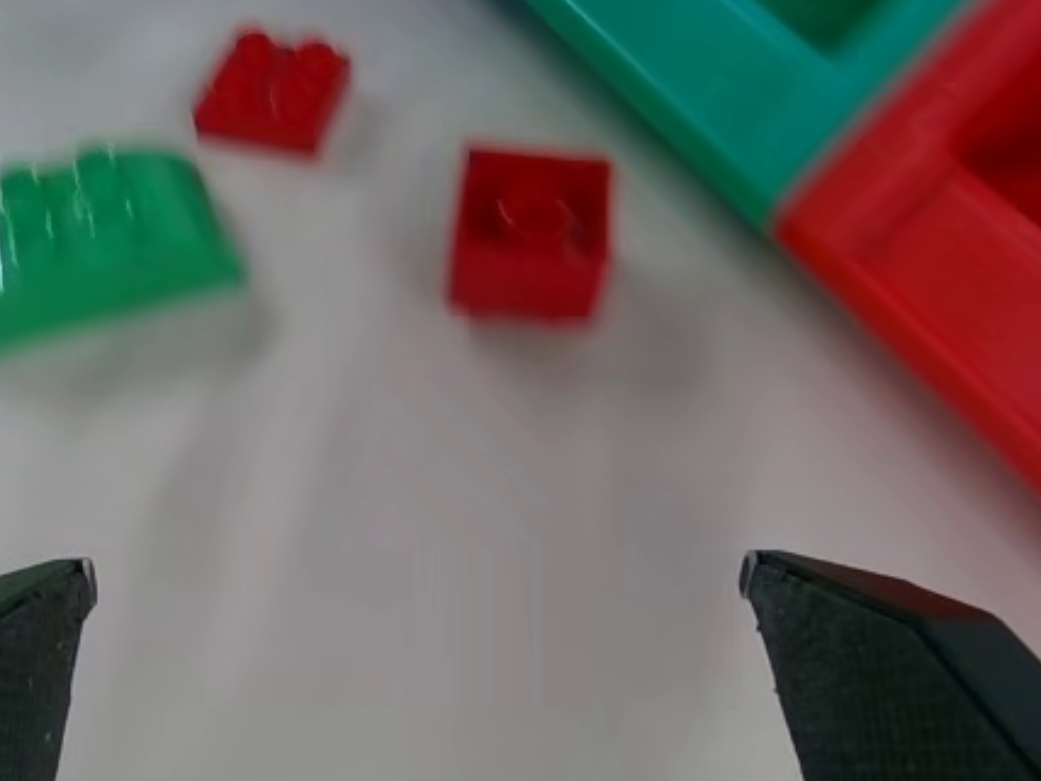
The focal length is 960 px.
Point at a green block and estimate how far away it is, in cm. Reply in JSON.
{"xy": [108, 232], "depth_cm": 20.3}
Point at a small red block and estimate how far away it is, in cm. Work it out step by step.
Location: (276, 96)
Opposite edges: (212, 79), (339, 103)
Apparent span = √((339 - 212)² + (103 - 79)²) = 129 px
Real span ≈ 3.2 cm
Distance from the camera = focal length × real span / apparent span = 960 × 3.2 / 129 = 23.8 cm
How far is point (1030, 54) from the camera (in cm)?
16.7
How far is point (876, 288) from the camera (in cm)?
18.5
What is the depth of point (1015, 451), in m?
0.17
